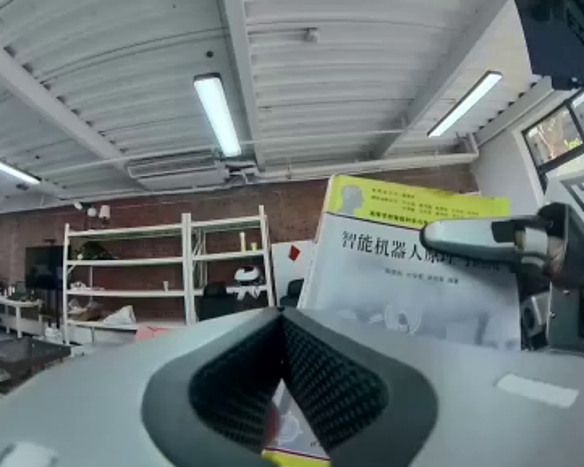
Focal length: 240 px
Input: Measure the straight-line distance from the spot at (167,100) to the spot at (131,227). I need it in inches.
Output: About 95.0 inches.
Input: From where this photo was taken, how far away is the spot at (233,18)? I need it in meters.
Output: About 1.085 meters.
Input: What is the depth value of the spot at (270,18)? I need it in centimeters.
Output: About 128.1 centimeters.
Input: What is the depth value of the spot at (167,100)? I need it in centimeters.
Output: About 197.8 centimeters.
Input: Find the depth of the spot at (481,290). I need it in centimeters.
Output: About 17.3 centimeters.
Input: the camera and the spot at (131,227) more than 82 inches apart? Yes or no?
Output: Yes.
